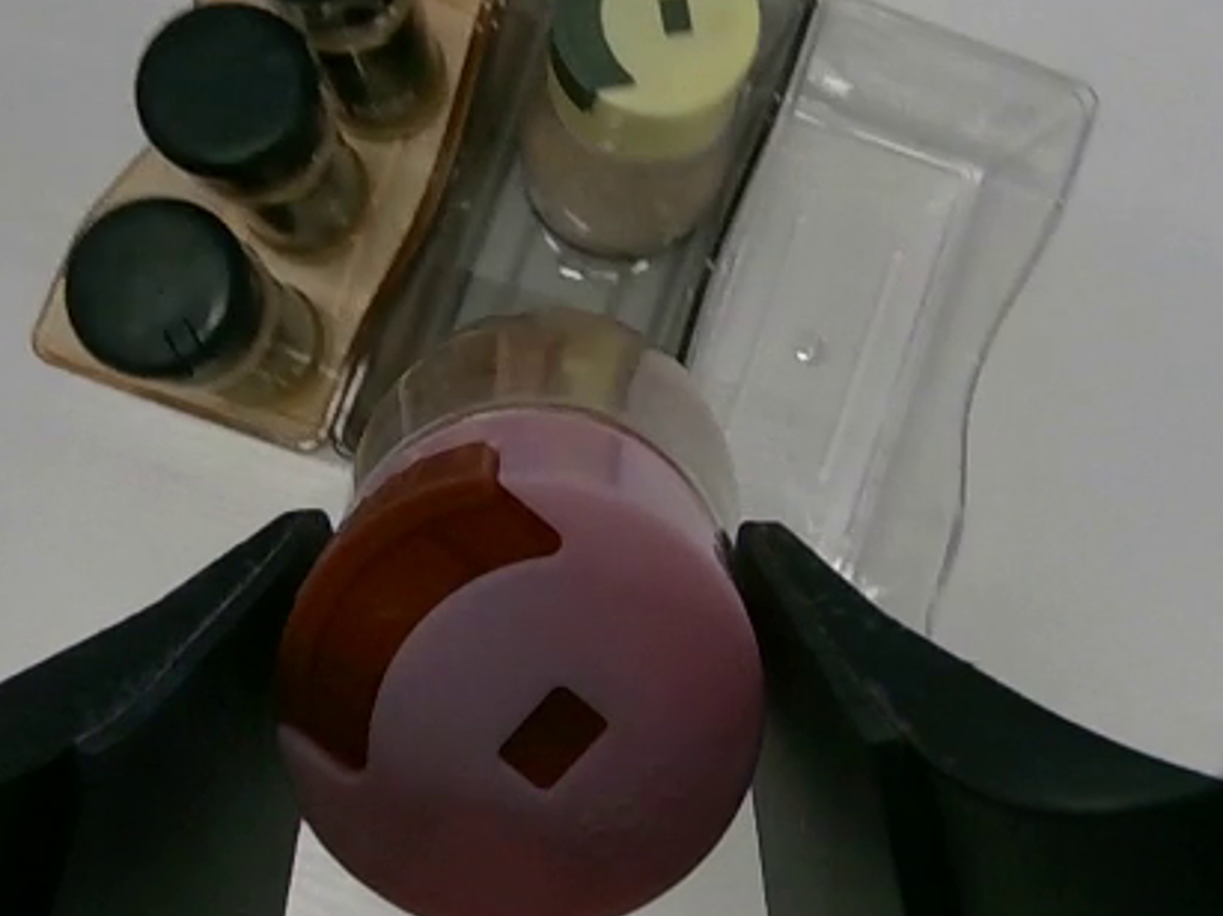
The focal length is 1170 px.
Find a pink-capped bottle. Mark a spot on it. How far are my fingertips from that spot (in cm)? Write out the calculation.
Where the fingertips would meet: pixel (535, 541), depth ≈ 14.9 cm
Pink-capped bottle: pixel (534, 718), depth ≈ 10.9 cm
Ahead = object depth - fingertip depth = 10.9 - 14.9 = -4.0 cm
Right of the fingertips ≈ 0.1 cm
Down from the fingertips ≈ 1.2 cm
Total distance = √(ahead² + right² + down²) = √((-4.0)² + 0.1² + 1.2²) = 4.2 cm
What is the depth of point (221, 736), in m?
0.102
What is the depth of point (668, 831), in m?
0.113
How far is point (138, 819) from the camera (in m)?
0.083
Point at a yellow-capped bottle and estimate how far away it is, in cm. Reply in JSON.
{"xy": [647, 78], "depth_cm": 26.0}
